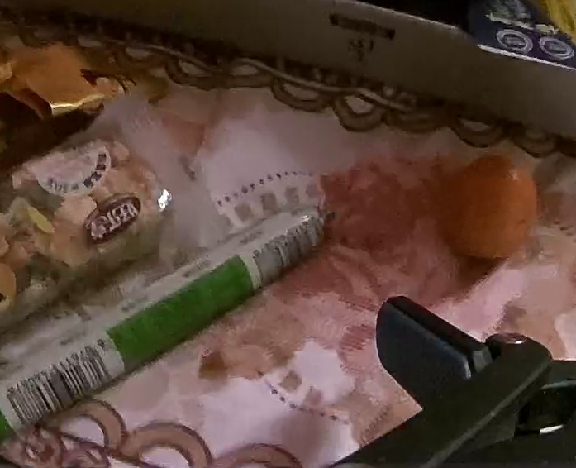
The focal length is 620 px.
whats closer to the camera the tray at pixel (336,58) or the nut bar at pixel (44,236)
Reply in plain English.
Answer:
Of the tray at pixel (336,58) and the nut bar at pixel (44,236), the lower depth value goes to the nut bar.
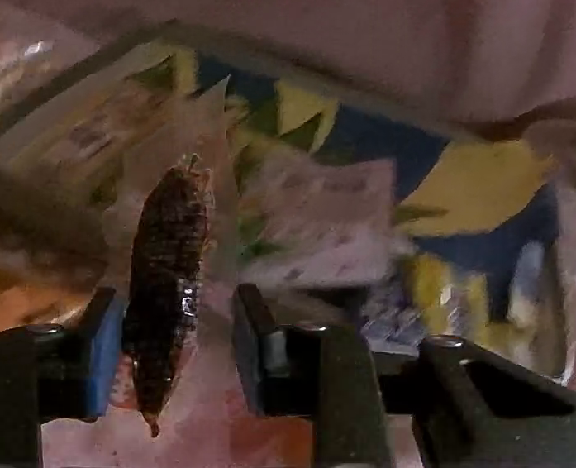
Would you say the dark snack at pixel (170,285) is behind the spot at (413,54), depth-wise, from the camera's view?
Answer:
No
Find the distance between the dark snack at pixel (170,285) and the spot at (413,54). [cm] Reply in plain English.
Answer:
Measured point to point, the dark snack at pixel (170,285) and the spot at (413,54) are 46.3 centimeters apart.
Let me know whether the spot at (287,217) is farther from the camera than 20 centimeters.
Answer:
Yes
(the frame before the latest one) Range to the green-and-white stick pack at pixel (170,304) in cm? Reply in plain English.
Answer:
Measured from the camera, the green-and-white stick pack at pixel (170,304) is 16.7 centimeters away.
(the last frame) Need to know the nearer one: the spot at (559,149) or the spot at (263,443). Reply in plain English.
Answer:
The spot at (559,149) and the spot at (263,443) differ in depth, and the closer of them is the spot at (263,443).
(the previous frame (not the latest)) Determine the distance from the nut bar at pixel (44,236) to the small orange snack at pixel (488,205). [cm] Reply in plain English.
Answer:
The 3D distance between the nut bar at pixel (44,236) and the small orange snack at pixel (488,205) comes to 13.1 centimeters.
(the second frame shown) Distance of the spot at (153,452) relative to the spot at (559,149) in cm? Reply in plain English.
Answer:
The distance from the spot at (559,149) to the spot at (153,452) is 46.4 centimeters.
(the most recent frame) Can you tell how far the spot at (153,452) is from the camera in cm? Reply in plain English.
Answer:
The z-distance from the camera to the spot at (153,452) is 25.0 centimeters.
